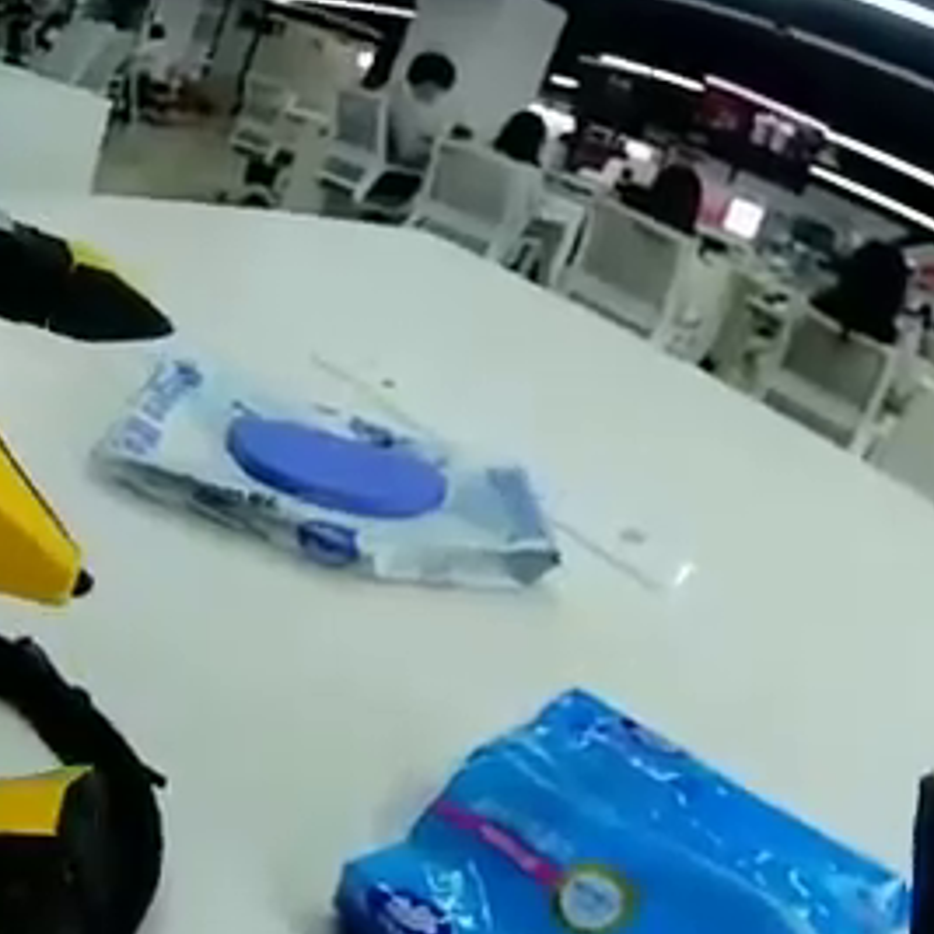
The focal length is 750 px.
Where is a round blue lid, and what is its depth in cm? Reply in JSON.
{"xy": [355, 477], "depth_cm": 35.0}
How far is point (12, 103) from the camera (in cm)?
158.9
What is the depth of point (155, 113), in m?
4.598
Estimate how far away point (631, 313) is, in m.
2.719
